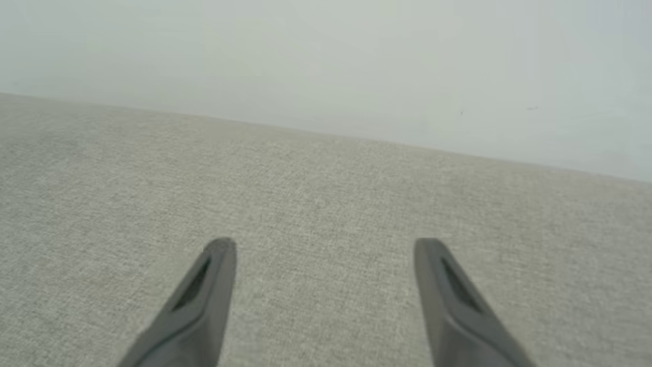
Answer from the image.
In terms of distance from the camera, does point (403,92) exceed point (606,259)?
Yes

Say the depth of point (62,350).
17.3 cm

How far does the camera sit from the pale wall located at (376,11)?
48.6 cm

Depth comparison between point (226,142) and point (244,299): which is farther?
Point (226,142)

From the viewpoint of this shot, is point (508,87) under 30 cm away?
No

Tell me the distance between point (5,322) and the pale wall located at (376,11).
43.0 cm

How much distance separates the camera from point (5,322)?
18.5 cm

